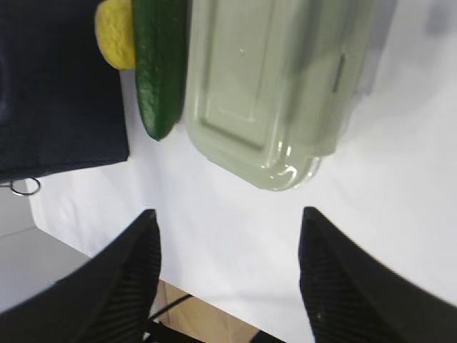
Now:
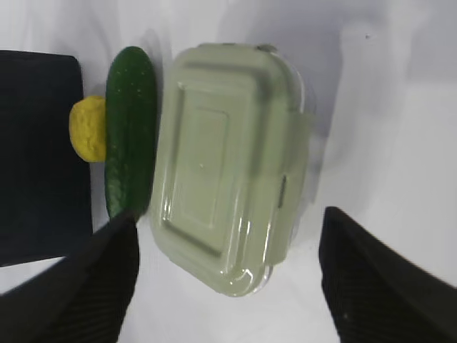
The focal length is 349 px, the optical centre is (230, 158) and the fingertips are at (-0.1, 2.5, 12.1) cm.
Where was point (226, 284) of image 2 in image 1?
[266, 178]
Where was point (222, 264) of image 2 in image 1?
[264, 159]
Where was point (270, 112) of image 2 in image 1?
out of view
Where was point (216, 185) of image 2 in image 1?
[258, 74]
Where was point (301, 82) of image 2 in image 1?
out of view
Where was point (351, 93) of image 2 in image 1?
out of view
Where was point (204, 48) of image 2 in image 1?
out of view
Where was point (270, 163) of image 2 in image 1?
[327, 31]
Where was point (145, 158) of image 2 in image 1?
[176, 58]
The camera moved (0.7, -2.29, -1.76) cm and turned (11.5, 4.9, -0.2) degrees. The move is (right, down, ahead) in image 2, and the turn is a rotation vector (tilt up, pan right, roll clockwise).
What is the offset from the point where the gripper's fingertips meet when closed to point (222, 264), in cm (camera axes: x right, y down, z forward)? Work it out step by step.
Match in image 1: (264, 159)
Lens distortion: small
Without the rotation = (264, 159) rotated by (-11.5, -4.9, 0.2) degrees = (234, 230)
Shift in y = 230 - 264 = -34 px
Pixels from centre = 230 - 158 = 72 px
Depth = (focal length × move down - pixels from centre × move ahead) / shift = (349 × (-2.29) - 72 × (-1.76)) / (-34) = (-799.21 - (-126.72)) / (-34) = -672.49 / (-34) = 19.8 cm
Right of the camera = (x - centre x) × depth / focal length = (222 - 230) × 19.8 / 349 = -0.5 cm
Down from the camera = (y - centre y) × depth / focal length = (264 - 158) × 19.8 / 349 = 6.0 cm
From the fingertips = (right, down, depth) - fingertips = (-0.5, 6.0, 19.8) - (-0.1, 2.5, 12.1) = (-0.4, 3.5, 7.7) cm
Would the fingertips close on that exact spot? no
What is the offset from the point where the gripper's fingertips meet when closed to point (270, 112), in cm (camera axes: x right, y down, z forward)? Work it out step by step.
Match in image 1: out of view, so can't triangulate
Depth by eye ≈ 18.1 cm
Right of the camera = (x - centre x) × depth / focal length = (270 - 230) × 18.1 / 349 = 2.1 cm
Down from the camera = (y - centre y) × depth / focal length = (112 - 158) × 18.1 / 349 = -2.4 cm
From the fingertips = (right, down, depth) - fingertips = (2.1, -2.4, 18.1) - (-0.1, 2.5, 12.1) = (2.2, -4.9, 6.0) cm
Would the fingertips close on that exact spot? no
